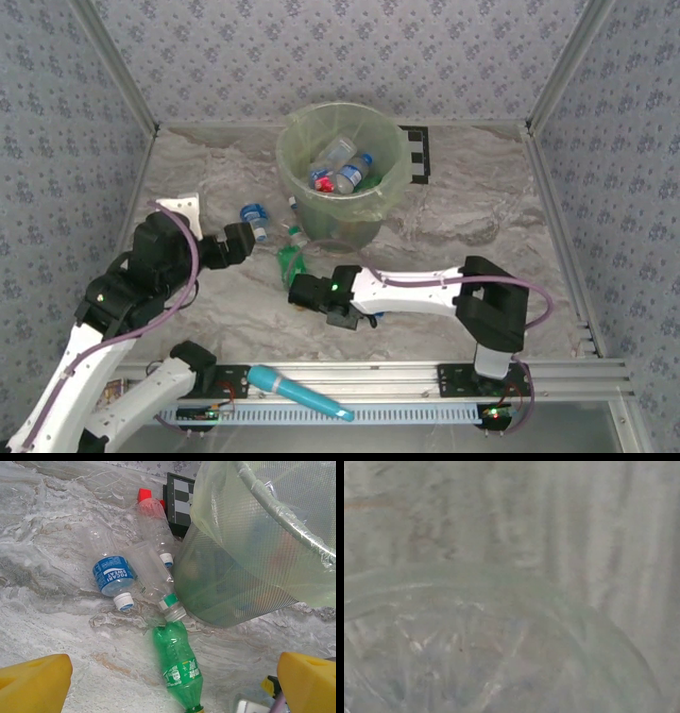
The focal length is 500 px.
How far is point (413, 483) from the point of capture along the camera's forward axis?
4.50 inches

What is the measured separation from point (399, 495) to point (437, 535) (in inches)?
0.53

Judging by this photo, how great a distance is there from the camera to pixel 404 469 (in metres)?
0.112

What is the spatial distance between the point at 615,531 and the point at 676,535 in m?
0.024

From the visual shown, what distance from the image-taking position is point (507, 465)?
126 mm

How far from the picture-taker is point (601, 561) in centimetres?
15.0

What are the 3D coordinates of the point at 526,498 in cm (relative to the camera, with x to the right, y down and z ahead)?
(0.3, -2.2, 13.1)

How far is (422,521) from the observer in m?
0.118

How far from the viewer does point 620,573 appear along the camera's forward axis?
0.509ft

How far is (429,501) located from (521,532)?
0.089 ft

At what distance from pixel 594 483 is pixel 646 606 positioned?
0.047 m

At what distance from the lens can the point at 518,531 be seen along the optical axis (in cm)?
13.3

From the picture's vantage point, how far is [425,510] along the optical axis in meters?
0.118

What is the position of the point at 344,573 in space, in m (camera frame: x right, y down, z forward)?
(-0.038, -0.003, 0.111)

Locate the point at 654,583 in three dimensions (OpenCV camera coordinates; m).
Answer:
(0.044, 0.000, 0.164)

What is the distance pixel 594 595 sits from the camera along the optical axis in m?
0.152
